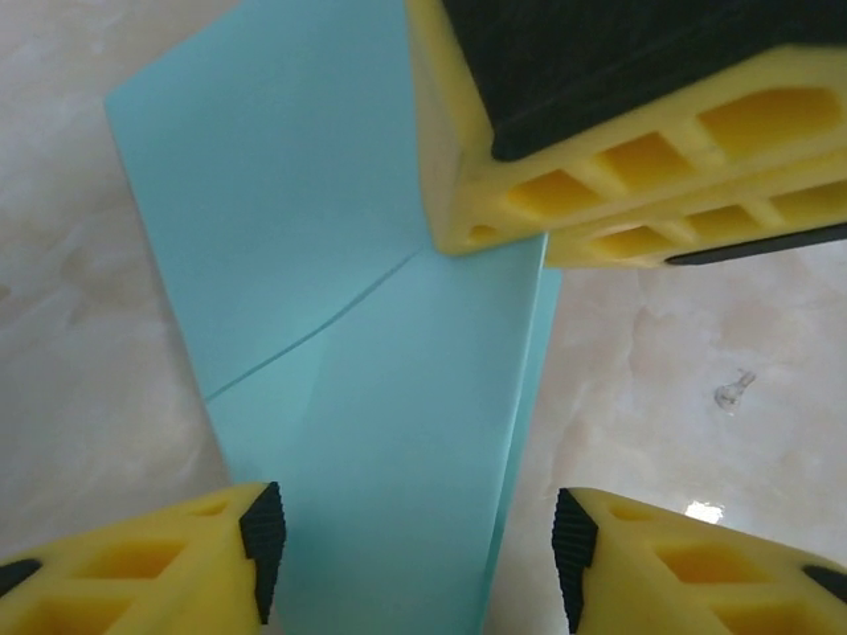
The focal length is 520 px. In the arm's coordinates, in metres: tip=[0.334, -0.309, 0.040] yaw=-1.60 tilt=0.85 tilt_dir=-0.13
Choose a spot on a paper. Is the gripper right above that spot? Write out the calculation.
Paper: at (384, 423)
Going straight down, the gripper lands at: (416, 512)
Gap right in the image ≈ -0.006 m
Gap up in the image ≈ 0.016 m
Image right, in the arm's axes = (cos(yaw), sin(yaw)) = (cos(-1.60), sin(-1.60)) = (-0.029, -1.000)
Image up, in the arm's axes = (-sin(yaw), cos(yaw)) = (1.000, -0.029)
Move = gap right · image right + gap up · image up = -0.006 · (-0.029, -1.000) + 0.016 · (1.000, -0.029) = (0.016, 0.006) m
Target = tip + move = (0.334, -0.309) + (0.016, 0.006) = (0.350, -0.303) m
Length of the move = √(0.016² + 0.006²) = 0.017 m
Lined up (within 0.02 m)? 0.017 < 0.02, so yes
